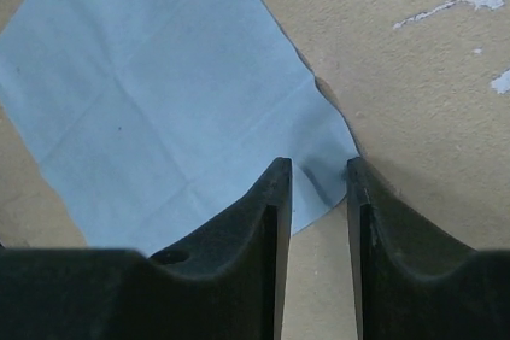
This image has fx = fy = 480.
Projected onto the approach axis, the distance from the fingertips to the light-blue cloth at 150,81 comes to 40 mm.
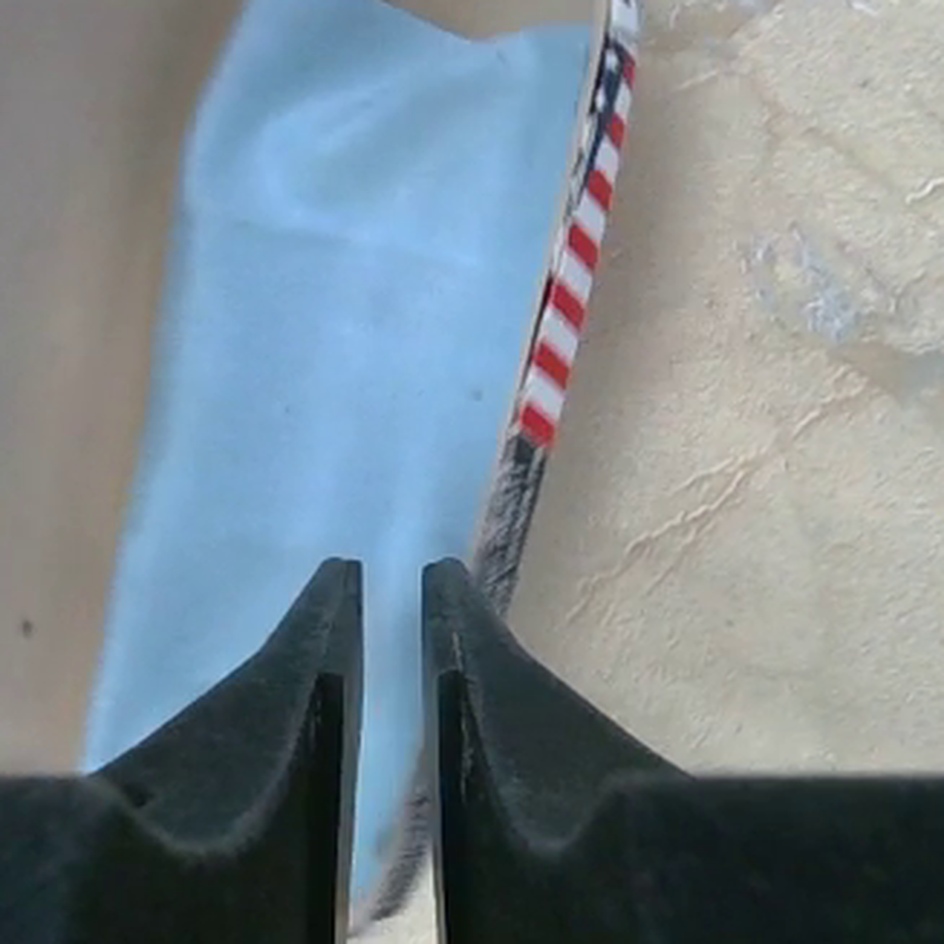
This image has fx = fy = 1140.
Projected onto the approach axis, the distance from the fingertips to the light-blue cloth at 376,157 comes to 62 mm.
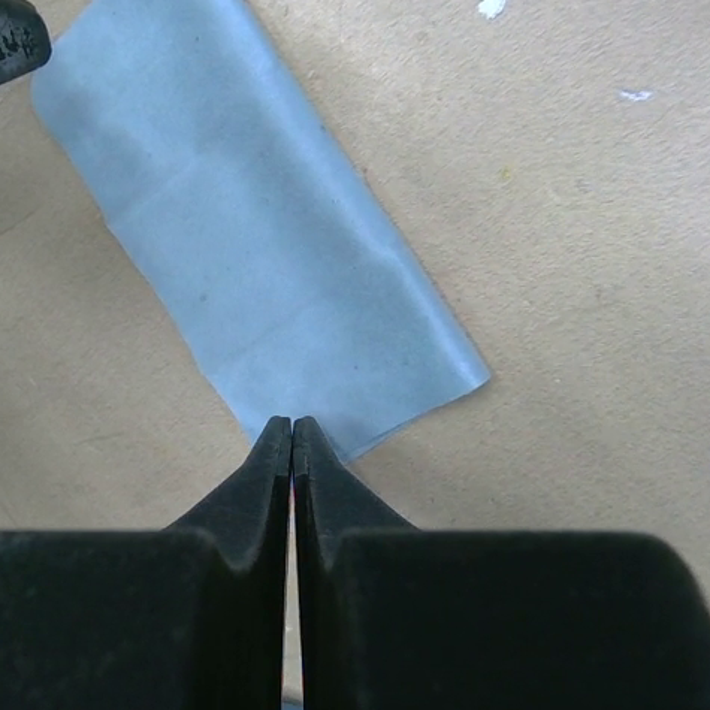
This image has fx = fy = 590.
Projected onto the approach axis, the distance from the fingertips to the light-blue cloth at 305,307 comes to 30 mm.
